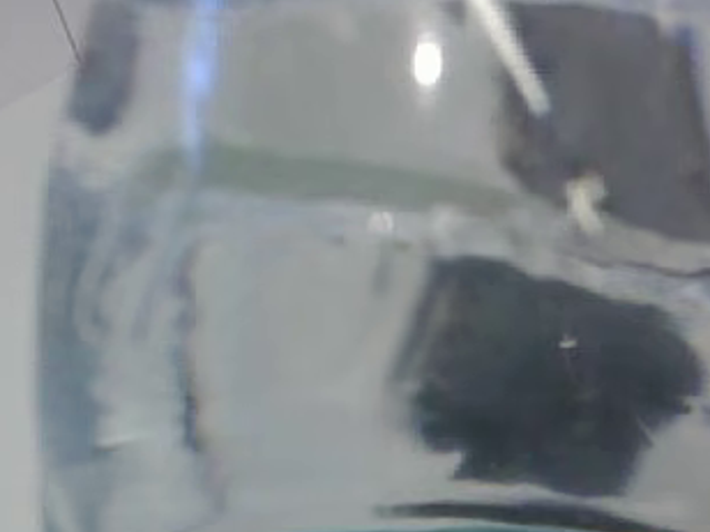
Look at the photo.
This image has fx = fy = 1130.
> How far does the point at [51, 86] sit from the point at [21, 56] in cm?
About 3.8 cm.
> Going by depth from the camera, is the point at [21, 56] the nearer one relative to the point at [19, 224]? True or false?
False.
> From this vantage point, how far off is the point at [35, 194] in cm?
About 94.0 cm.
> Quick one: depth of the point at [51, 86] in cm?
About 115.1 cm.
